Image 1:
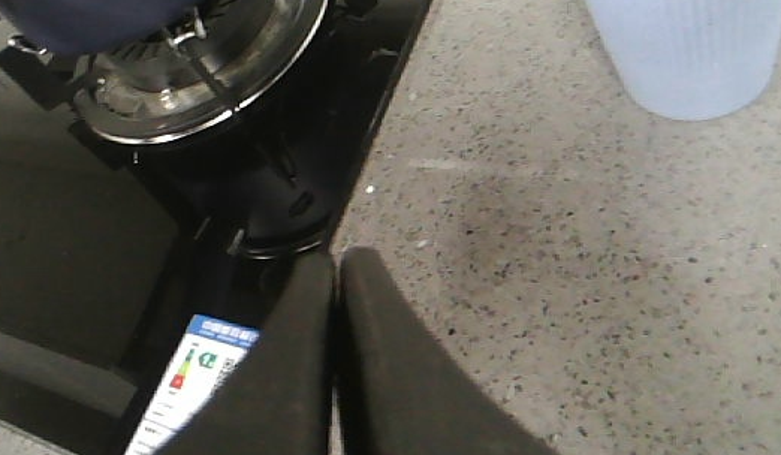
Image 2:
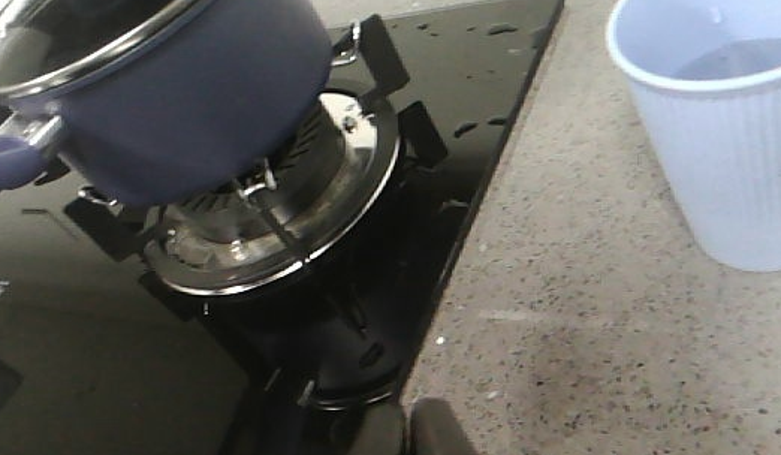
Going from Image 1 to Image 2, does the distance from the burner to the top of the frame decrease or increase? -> increase
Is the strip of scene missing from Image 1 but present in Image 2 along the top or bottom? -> top
